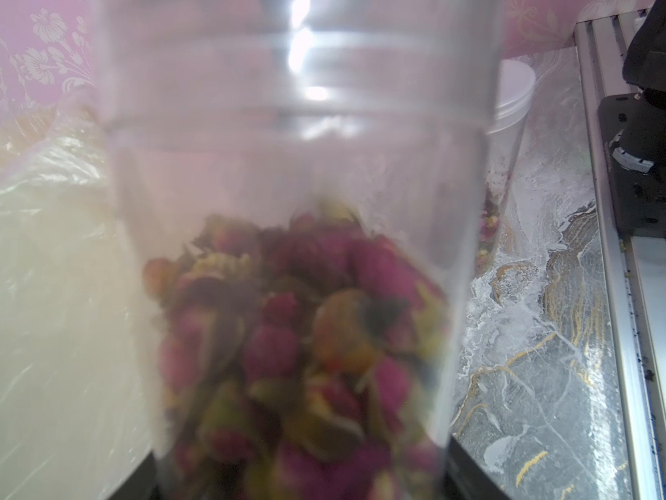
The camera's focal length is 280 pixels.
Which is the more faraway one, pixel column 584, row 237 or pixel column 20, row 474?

Pixel column 584, row 237.

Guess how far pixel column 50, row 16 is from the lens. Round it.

~41 cm.

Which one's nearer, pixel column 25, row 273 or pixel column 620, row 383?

Pixel column 25, row 273.

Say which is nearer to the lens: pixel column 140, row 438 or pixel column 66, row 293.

Pixel column 66, row 293.

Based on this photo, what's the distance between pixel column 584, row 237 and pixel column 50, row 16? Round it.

~80 cm.

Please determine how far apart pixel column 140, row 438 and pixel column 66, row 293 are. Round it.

~7 cm.

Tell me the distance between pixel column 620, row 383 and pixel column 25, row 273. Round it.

~36 cm.

